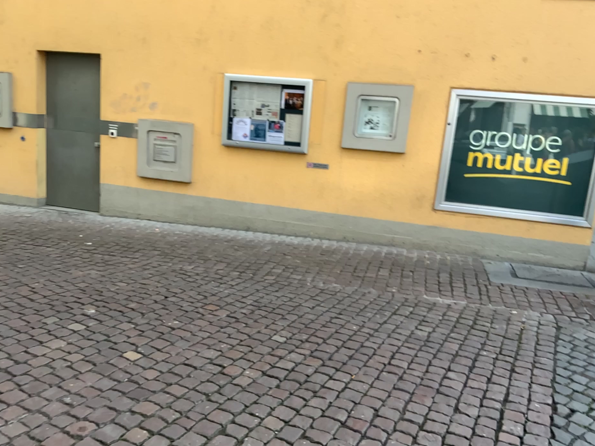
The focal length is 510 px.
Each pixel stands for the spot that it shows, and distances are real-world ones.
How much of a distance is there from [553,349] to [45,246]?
445cm

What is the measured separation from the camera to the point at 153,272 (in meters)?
4.36

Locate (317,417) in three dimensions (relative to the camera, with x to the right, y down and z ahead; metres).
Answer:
(0.09, 0.89, 2.34)

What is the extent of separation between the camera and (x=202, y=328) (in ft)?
10.8

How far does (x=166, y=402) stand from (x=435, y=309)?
7.33 feet

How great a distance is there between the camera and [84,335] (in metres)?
3.04

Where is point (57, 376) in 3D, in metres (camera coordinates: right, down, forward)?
(-1.20, 0.77, 2.56)

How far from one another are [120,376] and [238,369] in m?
0.60

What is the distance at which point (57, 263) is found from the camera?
4.42 metres

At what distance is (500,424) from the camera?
7.83ft

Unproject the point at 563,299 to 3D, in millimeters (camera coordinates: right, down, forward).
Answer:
(2231, 642, 4315)

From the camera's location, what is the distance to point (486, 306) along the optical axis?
399cm

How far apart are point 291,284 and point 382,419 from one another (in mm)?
1982

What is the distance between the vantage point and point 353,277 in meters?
4.55

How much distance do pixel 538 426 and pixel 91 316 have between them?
2.65 meters

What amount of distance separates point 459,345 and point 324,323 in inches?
34.4

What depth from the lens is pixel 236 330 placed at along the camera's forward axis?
3.27 metres

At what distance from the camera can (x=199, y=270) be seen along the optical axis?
4512 mm
